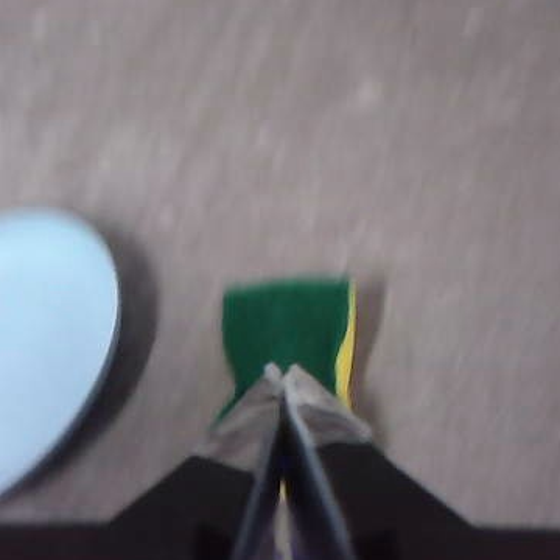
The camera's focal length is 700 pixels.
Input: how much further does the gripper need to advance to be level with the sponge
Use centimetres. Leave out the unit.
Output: 18.5
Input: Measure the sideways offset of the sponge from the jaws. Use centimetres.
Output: right 0.7
